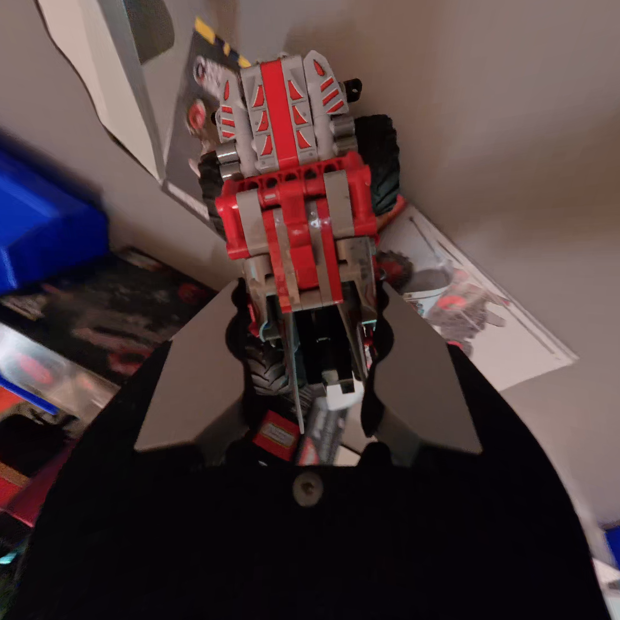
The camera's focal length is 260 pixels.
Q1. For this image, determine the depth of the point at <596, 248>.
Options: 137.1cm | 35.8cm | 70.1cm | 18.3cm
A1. 18.3cm

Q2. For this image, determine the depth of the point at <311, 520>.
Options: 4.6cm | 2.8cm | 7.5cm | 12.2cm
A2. 4.6cm

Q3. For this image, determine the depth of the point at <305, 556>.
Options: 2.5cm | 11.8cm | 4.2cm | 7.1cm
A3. 4.2cm

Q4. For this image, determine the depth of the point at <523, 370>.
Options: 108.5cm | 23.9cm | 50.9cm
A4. 23.9cm

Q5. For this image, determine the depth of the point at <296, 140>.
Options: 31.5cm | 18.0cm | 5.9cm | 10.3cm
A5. 10.3cm

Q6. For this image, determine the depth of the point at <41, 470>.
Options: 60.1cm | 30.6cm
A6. 30.6cm

